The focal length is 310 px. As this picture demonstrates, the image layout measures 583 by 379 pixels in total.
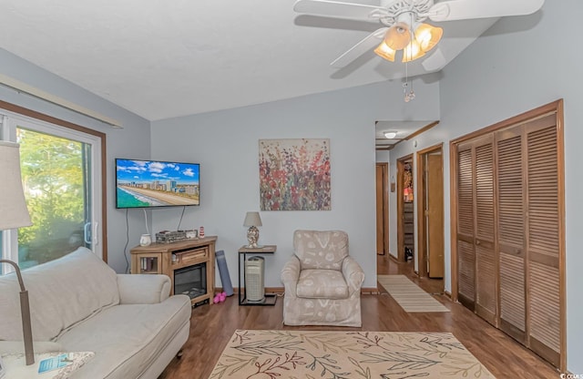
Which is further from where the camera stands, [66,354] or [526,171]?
[526,171]

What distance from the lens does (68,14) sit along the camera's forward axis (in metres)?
1.90

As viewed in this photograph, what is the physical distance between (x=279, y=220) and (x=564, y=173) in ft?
9.74

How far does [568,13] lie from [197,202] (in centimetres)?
393

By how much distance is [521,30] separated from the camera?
266 centimetres

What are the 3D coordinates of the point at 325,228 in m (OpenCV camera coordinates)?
(0.46, 0.52, 4.25)

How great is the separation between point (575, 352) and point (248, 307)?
2918 mm

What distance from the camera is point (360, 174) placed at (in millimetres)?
4234

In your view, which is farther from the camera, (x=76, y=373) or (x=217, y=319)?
(x=217, y=319)

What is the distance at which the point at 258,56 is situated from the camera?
286 centimetres

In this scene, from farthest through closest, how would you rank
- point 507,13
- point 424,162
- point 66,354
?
point 424,162 → point 507,13 → point 66,354

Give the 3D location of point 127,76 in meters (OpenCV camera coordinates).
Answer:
(-1.51, -1.04, 2.90)

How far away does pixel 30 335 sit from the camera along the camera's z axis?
1.36m

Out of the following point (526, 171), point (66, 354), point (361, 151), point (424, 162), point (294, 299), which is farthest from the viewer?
point (424, 162)

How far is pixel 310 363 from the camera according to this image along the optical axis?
2.45m

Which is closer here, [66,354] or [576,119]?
[66,354]

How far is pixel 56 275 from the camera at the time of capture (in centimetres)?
217

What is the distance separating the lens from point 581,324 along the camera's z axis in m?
2.10

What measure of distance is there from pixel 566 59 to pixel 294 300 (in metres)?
2.93

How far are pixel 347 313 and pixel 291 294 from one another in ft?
1.93

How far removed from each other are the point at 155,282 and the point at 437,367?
90.9 inches

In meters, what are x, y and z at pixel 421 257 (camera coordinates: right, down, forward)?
(2.07, 1.08, 5.01)

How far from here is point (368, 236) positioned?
167 inches
